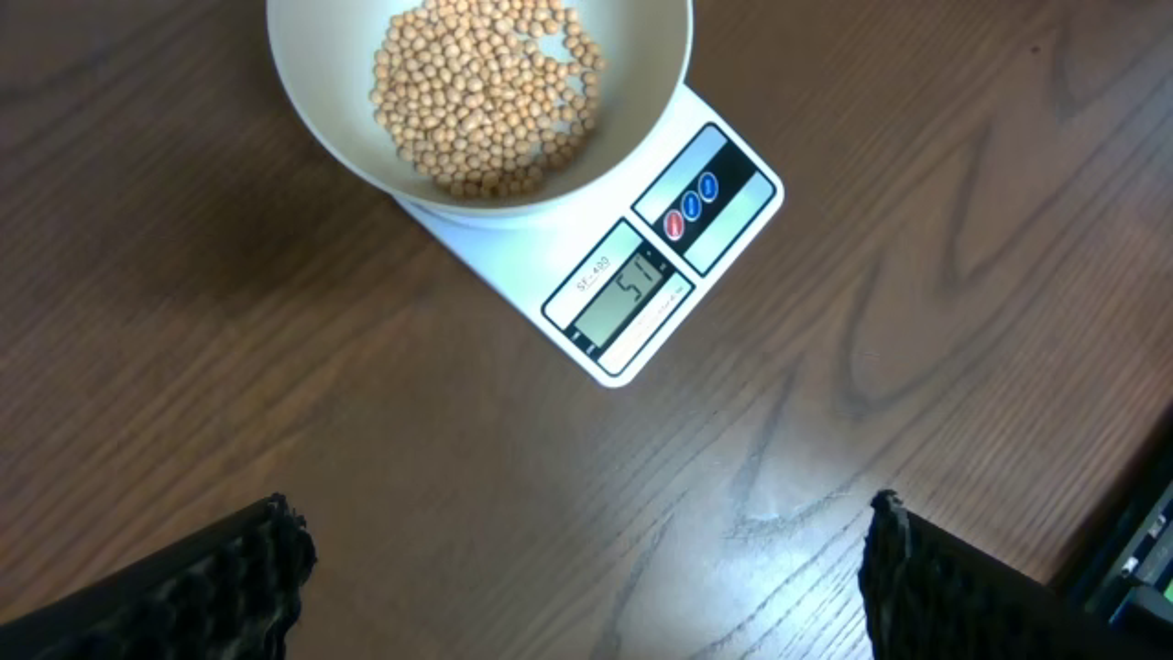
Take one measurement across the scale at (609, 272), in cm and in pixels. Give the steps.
Physical span ≈ 15.0 cm
Opposite edges: (509, 300), (693, 93)
Span in the image = sqrt((693 - 509)^2 + (300 - 93)^2) = 277 px
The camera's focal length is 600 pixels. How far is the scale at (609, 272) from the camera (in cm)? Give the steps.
Depth = focal length * physical span / span in the image = 600 * 15.0 / 277 = 32.5 cm
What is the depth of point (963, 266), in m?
0.355
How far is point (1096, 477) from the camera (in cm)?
35.3
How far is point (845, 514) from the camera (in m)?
0.337
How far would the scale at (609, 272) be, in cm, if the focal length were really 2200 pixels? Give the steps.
Depth = focal length * physical span / span in the image = 2200 * 15.0 / 277 = 119.1 cm
